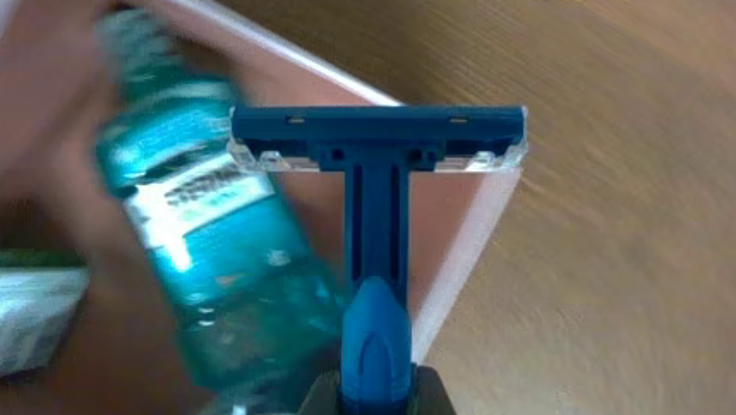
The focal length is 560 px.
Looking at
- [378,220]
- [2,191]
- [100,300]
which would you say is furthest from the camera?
[100,300]

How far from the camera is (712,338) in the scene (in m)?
0.281

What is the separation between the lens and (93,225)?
0.912 ft

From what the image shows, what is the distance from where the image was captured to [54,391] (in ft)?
0.890

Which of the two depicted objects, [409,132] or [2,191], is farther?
[2,191]

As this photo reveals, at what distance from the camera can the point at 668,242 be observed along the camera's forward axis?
11.07 inches

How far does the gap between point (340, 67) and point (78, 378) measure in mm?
205

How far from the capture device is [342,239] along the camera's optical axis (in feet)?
0.906

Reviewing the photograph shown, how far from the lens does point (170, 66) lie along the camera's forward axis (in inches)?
9.93

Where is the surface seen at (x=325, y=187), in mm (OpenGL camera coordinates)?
(-21, 10, -277)

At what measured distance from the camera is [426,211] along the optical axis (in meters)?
0.274

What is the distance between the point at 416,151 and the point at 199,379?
20.0 cm

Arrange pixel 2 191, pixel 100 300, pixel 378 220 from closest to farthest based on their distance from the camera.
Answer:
pixel 378 220, pixel 2 191, pixel 100 300

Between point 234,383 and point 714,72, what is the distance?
0.914 ft

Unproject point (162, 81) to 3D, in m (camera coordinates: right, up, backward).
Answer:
(-0.093, 0.057, -0.248)

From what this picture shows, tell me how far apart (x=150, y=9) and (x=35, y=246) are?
0.434 feet

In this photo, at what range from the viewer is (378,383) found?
0.256 ft

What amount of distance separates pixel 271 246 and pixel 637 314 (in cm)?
18.5

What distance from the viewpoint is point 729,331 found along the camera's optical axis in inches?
11.06

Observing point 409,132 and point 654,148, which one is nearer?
point 409,132

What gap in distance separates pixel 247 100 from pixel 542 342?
19.1 centimetres

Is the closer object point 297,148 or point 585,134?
point 297,148

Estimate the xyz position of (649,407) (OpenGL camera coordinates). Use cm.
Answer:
(14.1, -10.0, -28.1)
